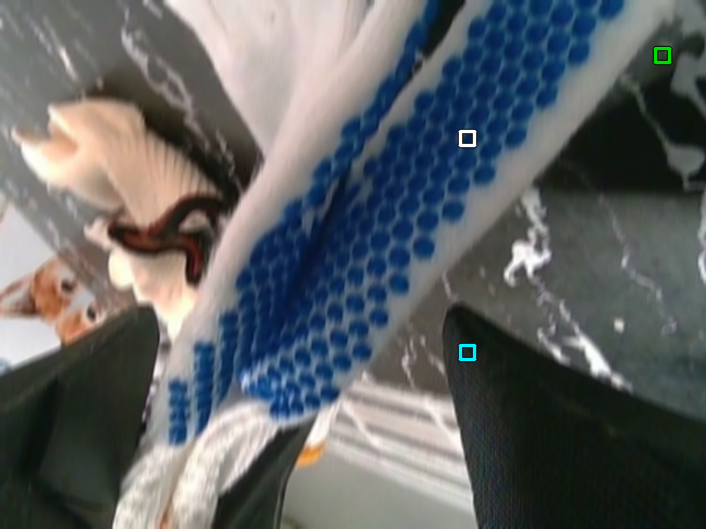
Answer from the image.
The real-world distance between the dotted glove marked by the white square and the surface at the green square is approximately 1.8 in.
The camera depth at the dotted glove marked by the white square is 3.8 in.
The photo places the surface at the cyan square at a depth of 5.1 in.
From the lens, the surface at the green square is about 4.5 in away.
